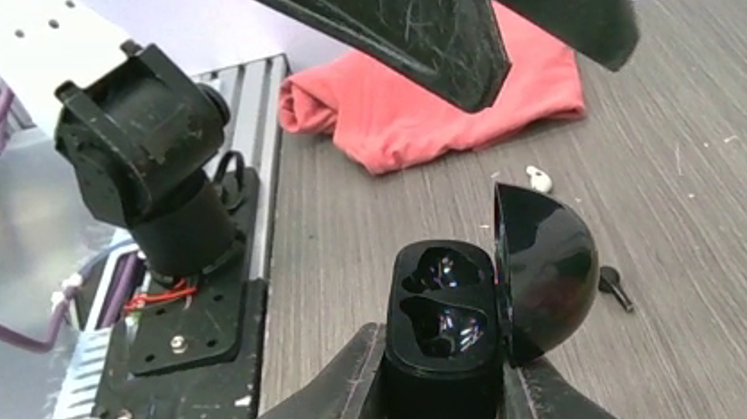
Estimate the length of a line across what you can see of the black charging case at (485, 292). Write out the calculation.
Actual size ≈ 4.9 cm
Opposite edges: (388, 412), (559, 203)
Size in pixels = √((559 - 388)² + (412 - 203)²) = 270 px
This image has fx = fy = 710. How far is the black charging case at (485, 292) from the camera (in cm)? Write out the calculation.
Distance from the camera = focal length × actual size / size in pixels = 710 × 4.9 / 270 = 12.9 cm
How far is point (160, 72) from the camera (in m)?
0.404
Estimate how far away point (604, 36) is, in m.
0.208
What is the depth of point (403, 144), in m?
0.534
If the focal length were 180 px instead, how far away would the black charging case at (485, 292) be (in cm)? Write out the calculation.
Distance from the camera = focal length × actual size / size in pixels = 180 × 4.9 / 270 = 3.3 cm
